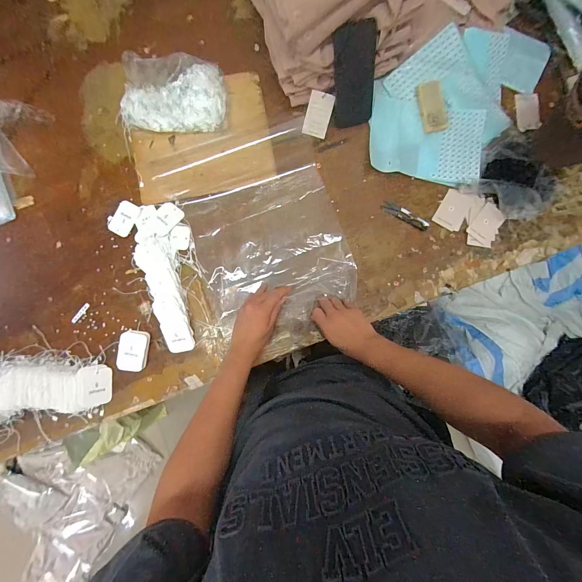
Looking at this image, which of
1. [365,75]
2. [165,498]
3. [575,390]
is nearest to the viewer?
[165,498]

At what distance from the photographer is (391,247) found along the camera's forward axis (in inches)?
22.73

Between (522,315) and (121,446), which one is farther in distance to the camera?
(121,446)

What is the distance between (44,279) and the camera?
1.912 feet

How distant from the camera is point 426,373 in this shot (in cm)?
39.3

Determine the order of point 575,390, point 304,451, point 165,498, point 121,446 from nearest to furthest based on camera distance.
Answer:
point 304,451, point 165,498, point 575,390, point 121,446

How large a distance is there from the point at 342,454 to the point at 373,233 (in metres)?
0.435

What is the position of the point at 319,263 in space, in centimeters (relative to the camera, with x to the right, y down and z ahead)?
(5.8, -5.7, 57.1)

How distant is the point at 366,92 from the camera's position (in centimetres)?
54.5

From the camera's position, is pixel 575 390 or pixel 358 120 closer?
pixel 358 120

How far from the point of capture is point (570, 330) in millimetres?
984

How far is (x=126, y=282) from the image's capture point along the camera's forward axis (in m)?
0.575

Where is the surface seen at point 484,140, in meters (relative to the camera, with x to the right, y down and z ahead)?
(0.394, -0.305, 0.569)

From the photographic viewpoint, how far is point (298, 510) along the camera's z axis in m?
0.228

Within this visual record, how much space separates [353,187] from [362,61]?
21.4cm

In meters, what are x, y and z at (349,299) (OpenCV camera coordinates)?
(0.112, 0.017, 0.541)

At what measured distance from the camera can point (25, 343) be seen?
56.6 cm

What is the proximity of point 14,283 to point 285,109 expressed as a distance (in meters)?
0.667

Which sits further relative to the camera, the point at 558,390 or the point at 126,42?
the point at 558,390

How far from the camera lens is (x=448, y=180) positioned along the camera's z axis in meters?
0.567

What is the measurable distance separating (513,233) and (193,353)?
70.2cm

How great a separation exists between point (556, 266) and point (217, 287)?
1.120 metres

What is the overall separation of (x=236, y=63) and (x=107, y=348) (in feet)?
2.143
